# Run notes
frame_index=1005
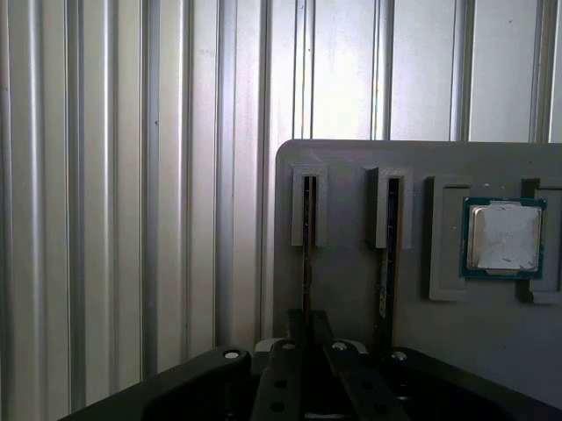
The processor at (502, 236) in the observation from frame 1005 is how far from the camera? Around 15.5 cm
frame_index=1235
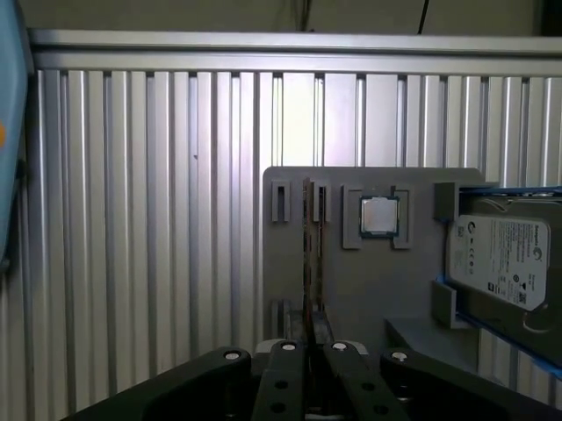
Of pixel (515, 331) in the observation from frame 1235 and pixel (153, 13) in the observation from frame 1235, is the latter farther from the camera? Yes
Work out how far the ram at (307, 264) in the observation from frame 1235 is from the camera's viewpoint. Around 32.2 cm
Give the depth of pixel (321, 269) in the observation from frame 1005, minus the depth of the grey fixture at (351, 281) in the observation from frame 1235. -15.5 cm
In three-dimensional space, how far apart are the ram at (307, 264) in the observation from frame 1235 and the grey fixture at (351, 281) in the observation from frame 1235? Around 4.5 cm
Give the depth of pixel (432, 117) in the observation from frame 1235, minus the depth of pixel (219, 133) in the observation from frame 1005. 15.0 cm
